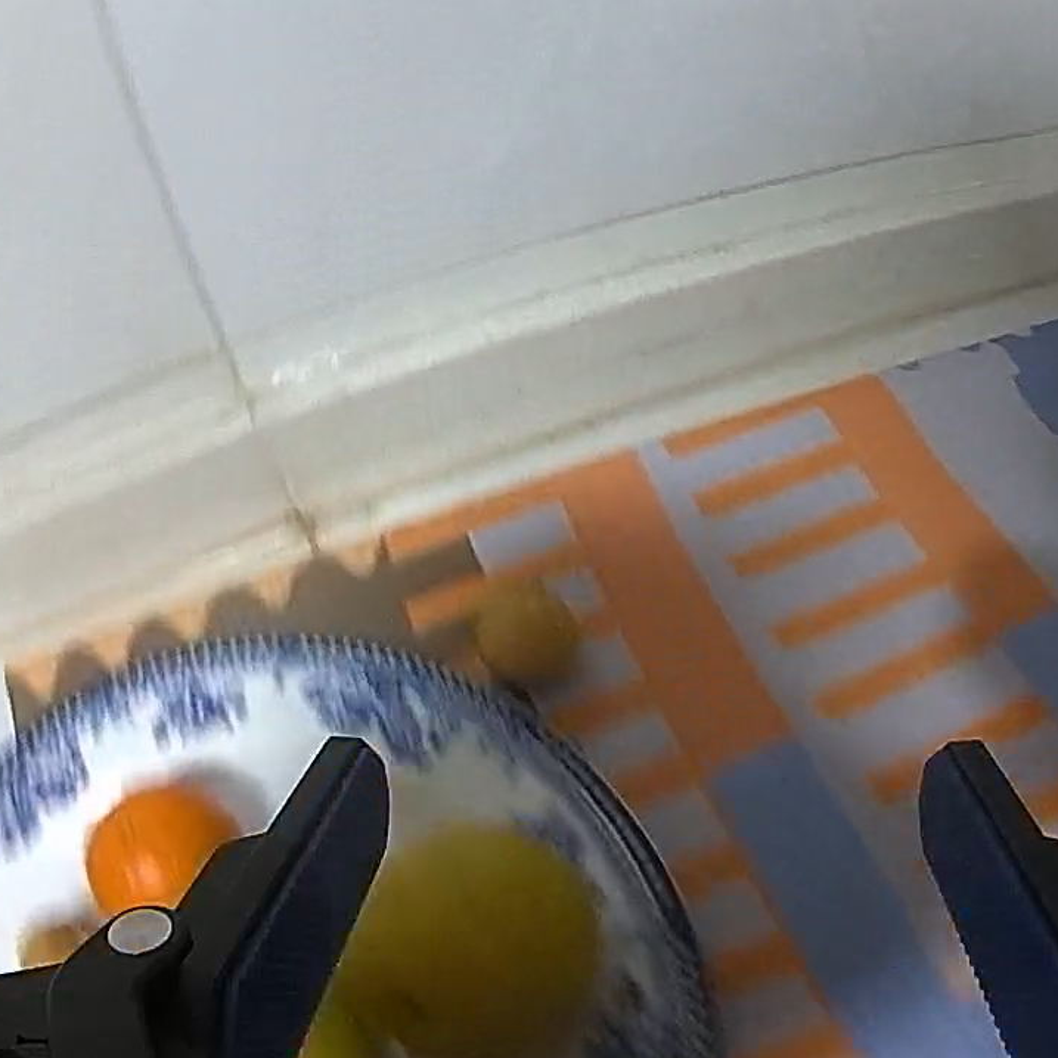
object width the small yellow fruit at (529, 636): 1.0 inches.
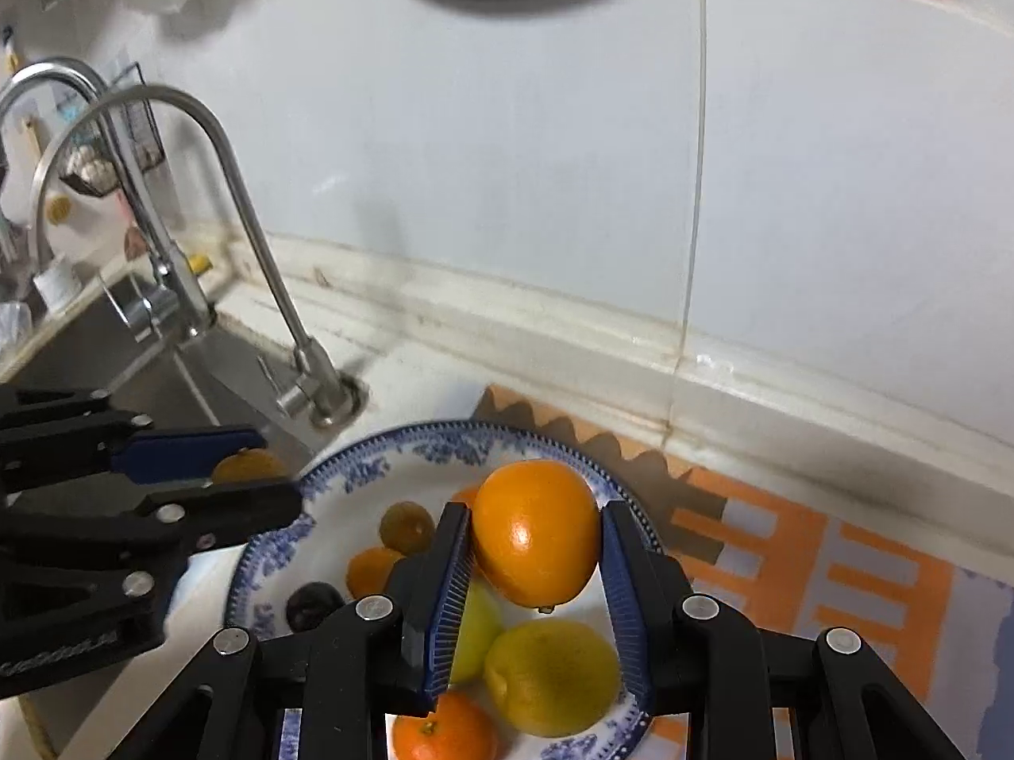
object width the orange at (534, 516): 1.2 inches.
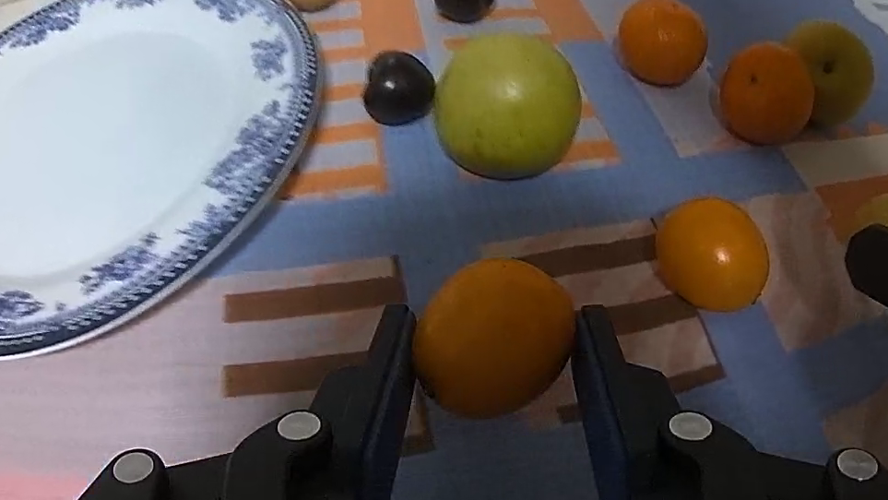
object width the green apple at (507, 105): 1.9 inches.
